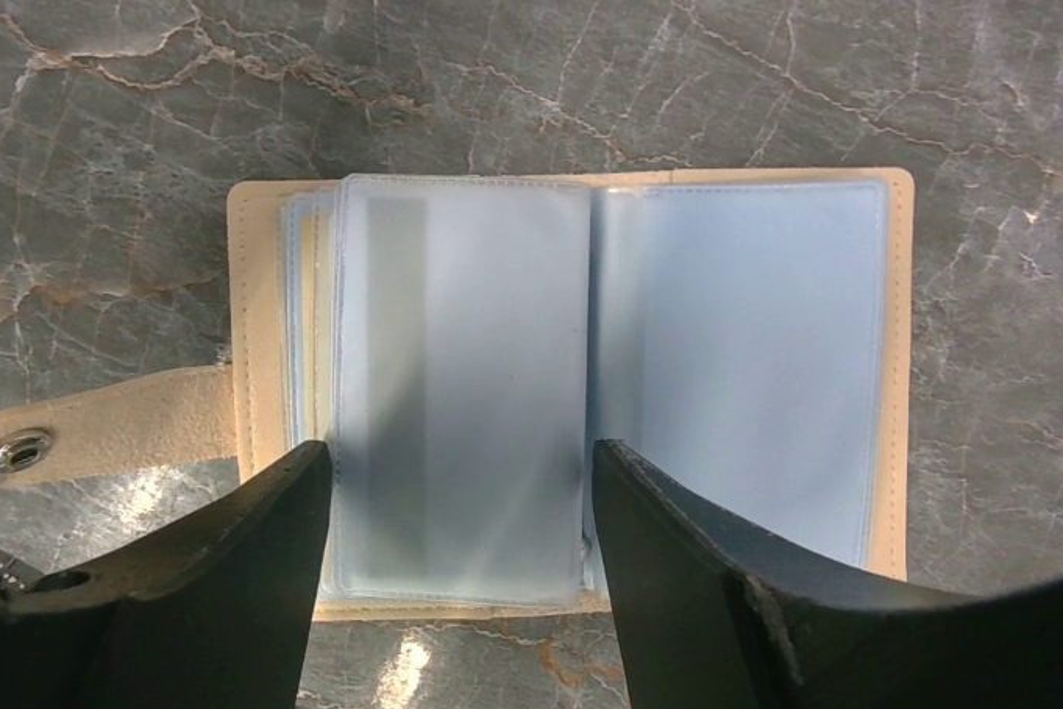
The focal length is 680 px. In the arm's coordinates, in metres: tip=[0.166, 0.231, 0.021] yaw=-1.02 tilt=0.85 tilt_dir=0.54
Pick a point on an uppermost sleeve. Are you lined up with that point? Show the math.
Uppermost sleeve: at (456, 344)
Where the gripper would land if it went straight down: (462, 454)
Offset right in the image: about -0.001 m
Offset up in the image: about 0.024 m
Image right, in the arm's axes = (cos(yaw), sin(yaw)) = (cos(-1.02), sin(-1.02)) = (0.523, -0.852)
Image up, in the arm's axes = (-sin(yaw), cos(yaw)) = (0.852, 0.523)
Move = offset right * image right + offset up * image up = -0.001 * (0.523, -0.852) + 0.024 * (0.852, 0.523) = (0.020, 0.013) m
Goal = tip + move = (0.166, 0.231) + (0.020, 0.013) = (0.186, 0.244) m
Length of the move = sqrt(0.020^2 + 0.013^2) = 0.024 m
Lined up (within 0.02 m)? 0.024 >= 0.02, so no
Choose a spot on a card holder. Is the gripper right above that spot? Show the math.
Card holder: at (575, 375)
Where the gripper would land if it went straight down: (462, 454)
Offset right in the image: about 0.024 m
Offset up in the image: about 0.017 m
Image right, in the arm's axes = (cos(yaw), sin(yaw)) = (cos(-1.02), sin(-1.02)) = (0.523, -0.852)
Image up, in the arm's axes = (-sin(yaw), cos(yaw)) = (0.852, 0.523)
Move = offset right * image right + offset up * image up = 0.024 * (0.523, -0.852) + 0.017 * (0.852, 0.523) = (0.027, -0.012) m
Goal = tip + move = (0.166, 0.231) + (0.027, -0.012) = (0.193, 0.219) m
Length of the move = sqrt(0.027^2 + (-0.012)^2) = 0.030 m
Lined up (within 0.02 m)? 0.030 >= 0.02, so no
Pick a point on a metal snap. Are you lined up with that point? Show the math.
Metal snap: at (22, 453)
Where the gripper would land if it went straight down: (462, 454)
Offset right in the image: about -0.079 m
Offset up in the image: about 0.005 m
Image right, in the arm's axes = (cos(yaw), sin(yaw)) = (cos(-1.02), sin(-1.02)) = (0.523, -0.852)
Image up, in the arm's axes = (-sin(yaw), cos(yaw)) = (0.852, 0.523)
Move = offset right * image right + offset up * image up = -0.079 * (0.523, -0.852) + 0.005 * (0.852, 0.523) = (-0.037, 0.070) m
Goal = tip + move = (0.166, 0.231) + (-0.037, 0.070) = (0.129, 0.301) m
Length of the move = sqrt((-0.037)^2 + 0.070^2) = 0.079 m
Lined up (within 0.02 m)? 0.079 >= 0.02, so no
